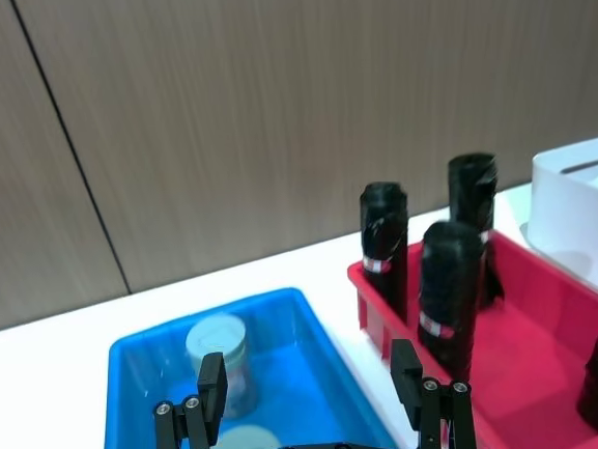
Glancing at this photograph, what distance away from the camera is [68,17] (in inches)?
15.09

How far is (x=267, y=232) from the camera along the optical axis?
0.56 m

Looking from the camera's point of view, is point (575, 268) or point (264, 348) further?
point (575, 268)

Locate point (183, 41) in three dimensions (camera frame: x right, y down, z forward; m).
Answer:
(-0.121, -0.193, 0.427)

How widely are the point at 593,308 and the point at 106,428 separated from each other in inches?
15.57

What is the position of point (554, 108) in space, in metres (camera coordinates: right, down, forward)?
(0.401, -0.182, 0.643)

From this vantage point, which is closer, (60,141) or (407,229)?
(407,229)

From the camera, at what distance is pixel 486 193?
0.37m

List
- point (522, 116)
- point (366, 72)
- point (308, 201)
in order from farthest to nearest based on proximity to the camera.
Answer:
point (522, 116), point (308, 201), point (366, 72)

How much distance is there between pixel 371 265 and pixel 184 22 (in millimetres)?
312

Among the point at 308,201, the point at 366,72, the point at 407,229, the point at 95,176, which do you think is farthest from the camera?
the point at 308,201

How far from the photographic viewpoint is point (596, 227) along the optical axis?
1.411ft

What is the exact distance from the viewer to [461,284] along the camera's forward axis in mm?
272

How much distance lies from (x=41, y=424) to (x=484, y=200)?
459 millimetres

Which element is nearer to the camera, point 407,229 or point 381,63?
point 407,229

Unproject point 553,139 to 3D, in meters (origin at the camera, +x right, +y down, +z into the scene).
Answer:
(0.418, -0.139, 0.672)

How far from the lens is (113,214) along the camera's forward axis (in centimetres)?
47.8

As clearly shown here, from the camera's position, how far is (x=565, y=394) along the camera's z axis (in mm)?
345

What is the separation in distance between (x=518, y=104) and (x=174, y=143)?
503 mm

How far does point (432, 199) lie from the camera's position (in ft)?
2.10

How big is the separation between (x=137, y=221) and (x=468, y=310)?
38.2cm

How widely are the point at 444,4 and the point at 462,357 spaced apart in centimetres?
42.6

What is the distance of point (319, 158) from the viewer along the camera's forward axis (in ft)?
1.77
